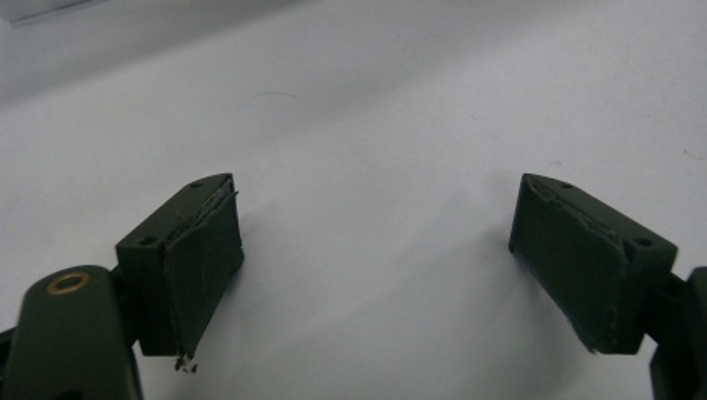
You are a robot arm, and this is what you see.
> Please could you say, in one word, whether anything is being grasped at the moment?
No
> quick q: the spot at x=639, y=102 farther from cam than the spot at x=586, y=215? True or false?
True.
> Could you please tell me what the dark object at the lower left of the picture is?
A robot gripper finger
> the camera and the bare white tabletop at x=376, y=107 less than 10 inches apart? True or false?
True.
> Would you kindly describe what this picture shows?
Two dark gripper fingers are held open over a plain, pale surface with a few stray hairs or fibres on it.
